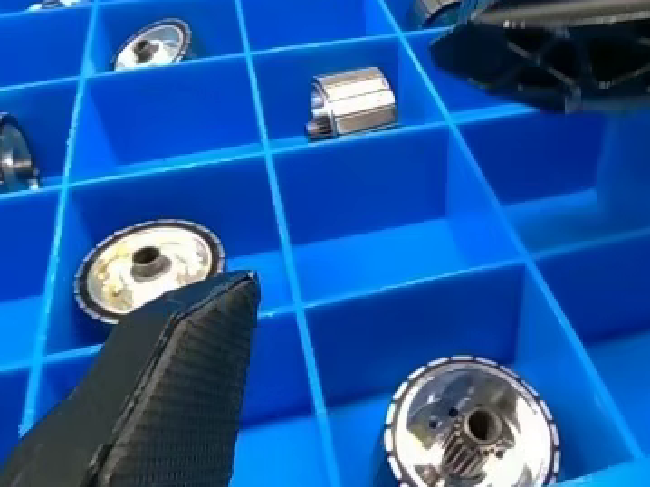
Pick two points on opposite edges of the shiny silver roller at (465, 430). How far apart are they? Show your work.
Actual size ≈ 3.5 cm
Opposite edges: (378, 457), (546, 406)
Size in pixels = √((546 − 378)² + (457 − 406)²) = 176 px
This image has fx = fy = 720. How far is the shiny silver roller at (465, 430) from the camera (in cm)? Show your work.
Distance from the camera = focal length × actual size ÷ size in pixels = 720 × 3.5 ÷ 176 = 14.3 cm
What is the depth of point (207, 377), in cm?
8.3
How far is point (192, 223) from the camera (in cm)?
17.8
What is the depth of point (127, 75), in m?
0.217
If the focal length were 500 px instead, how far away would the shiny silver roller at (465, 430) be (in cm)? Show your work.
Distance from the camera = focal length × actual size ÷ size in pixels = 500 × 3.5 ÷ 176 = 9.9 cm
